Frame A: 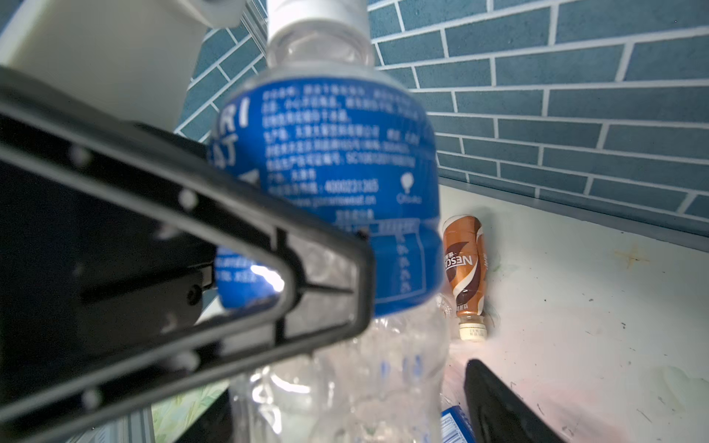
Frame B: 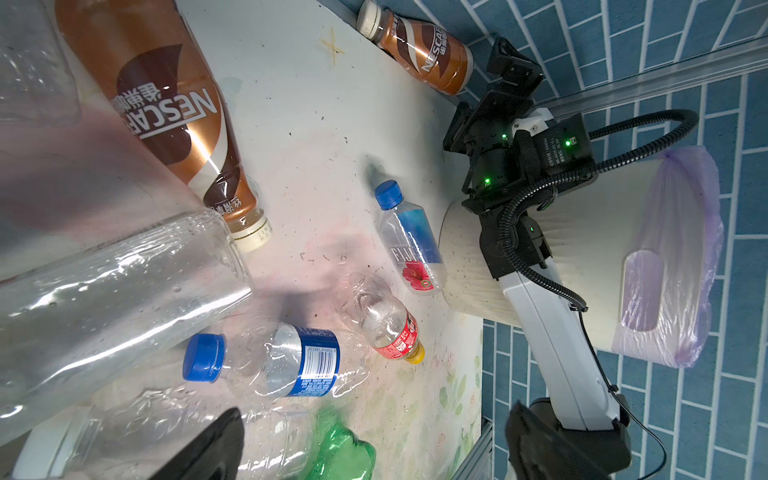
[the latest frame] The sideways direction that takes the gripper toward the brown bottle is left.
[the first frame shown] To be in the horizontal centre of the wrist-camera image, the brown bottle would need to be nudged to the left.
